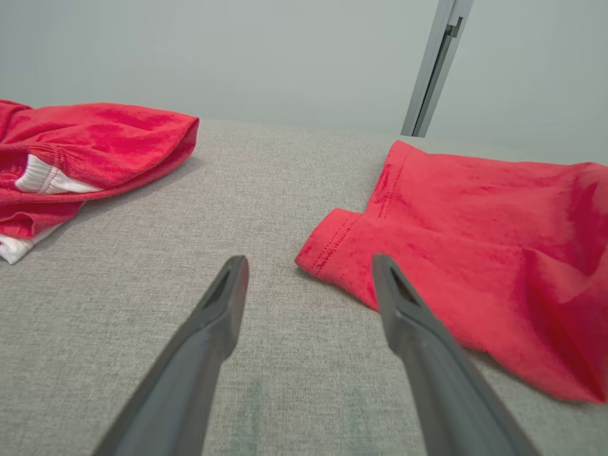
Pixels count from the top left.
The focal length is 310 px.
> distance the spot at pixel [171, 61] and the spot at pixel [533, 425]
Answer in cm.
In the real scene, the spot at pixel [171, 61] and the spot at pixel [533, 425] are separated by 75.2 cm, point to point.
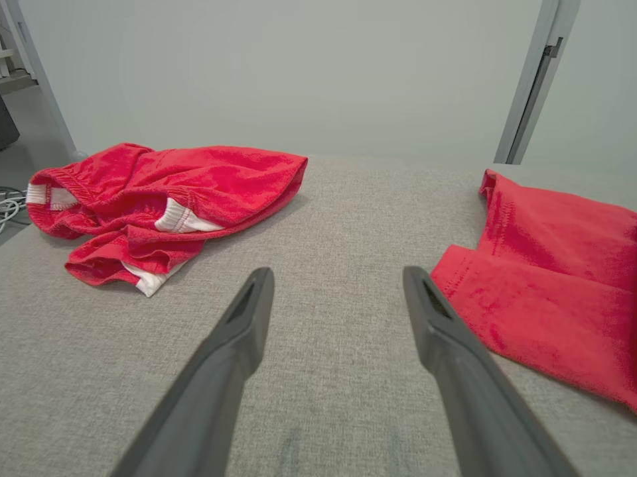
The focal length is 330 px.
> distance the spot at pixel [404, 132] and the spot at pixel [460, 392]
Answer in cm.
In the real scene, the spot at pixel [404, 132] and the spot at pixel [460, 392] are separated by 69.5 cm, point to point.
